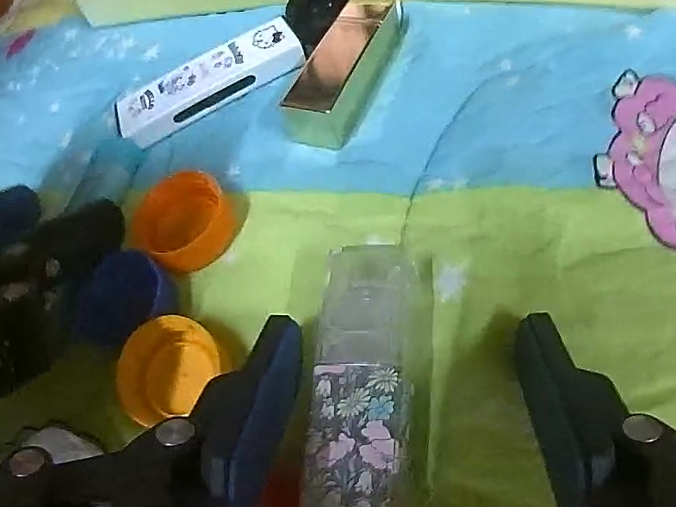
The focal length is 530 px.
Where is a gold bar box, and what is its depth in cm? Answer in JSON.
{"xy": [325, 103], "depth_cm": 15.7}
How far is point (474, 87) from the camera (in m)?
0.176
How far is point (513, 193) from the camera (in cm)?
14.8
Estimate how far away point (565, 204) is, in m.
0.144
